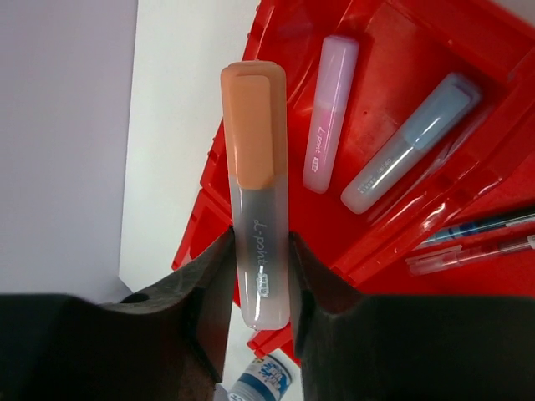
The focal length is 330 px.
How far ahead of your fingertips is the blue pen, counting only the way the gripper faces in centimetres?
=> 3.5 centimetres
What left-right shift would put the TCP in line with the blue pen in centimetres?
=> Right 15.1 centimetres
